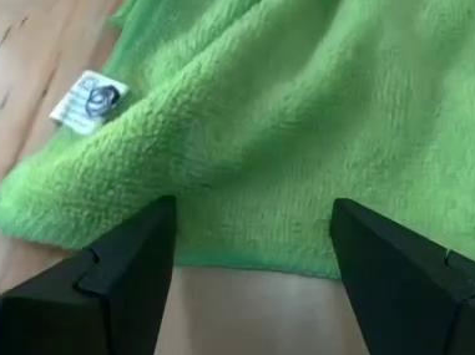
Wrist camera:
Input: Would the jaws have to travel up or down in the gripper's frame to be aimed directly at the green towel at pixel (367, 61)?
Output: up
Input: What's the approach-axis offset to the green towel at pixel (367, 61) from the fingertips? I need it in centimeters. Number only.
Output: 3.0
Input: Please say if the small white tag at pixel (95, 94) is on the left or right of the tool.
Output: left
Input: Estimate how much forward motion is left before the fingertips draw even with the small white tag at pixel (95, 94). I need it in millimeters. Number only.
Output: 19
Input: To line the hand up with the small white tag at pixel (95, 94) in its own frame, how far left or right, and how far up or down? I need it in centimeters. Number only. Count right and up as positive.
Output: (-4.8, 3.0)
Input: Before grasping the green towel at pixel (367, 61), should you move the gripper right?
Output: yes
